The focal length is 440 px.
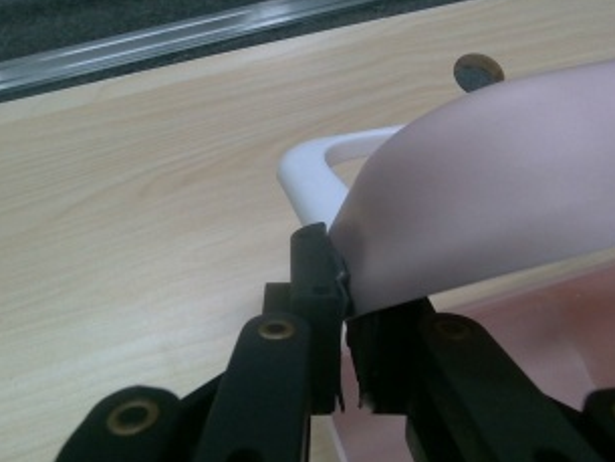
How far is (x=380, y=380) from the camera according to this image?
8.3 centimetres

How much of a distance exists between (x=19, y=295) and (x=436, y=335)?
0.328m

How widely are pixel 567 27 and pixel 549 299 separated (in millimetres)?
282

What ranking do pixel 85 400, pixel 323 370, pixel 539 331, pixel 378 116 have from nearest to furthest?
pixel 323 370 < pixel 85 400 < pixel 539 331 < pixel 378 116

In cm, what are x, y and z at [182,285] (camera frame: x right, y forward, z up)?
(-9.3, 32.3, -4.0)

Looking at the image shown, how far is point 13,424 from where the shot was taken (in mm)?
282

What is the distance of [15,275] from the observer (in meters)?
0.311

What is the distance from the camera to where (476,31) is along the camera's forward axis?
42.5 centimetres

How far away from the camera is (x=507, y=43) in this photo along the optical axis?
42.5 cm

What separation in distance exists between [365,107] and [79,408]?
32.2 centimetres

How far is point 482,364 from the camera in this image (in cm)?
6.6

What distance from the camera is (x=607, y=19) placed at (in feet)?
1.470

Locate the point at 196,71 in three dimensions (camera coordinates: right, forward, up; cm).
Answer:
(-9.7, 37.8, 13.9)

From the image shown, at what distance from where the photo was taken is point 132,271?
0.322 metres

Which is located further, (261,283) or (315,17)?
(315,17)

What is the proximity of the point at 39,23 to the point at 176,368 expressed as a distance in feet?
3.921

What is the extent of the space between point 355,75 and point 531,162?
36.0 centimetres

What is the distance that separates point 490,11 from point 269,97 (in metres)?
0.244

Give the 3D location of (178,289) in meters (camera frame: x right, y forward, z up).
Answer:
(-0.096, 0.322, -0.043)

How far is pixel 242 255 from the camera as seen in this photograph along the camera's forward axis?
335mm

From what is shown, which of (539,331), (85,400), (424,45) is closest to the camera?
(85,400)

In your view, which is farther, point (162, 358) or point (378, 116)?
point (378, 116)
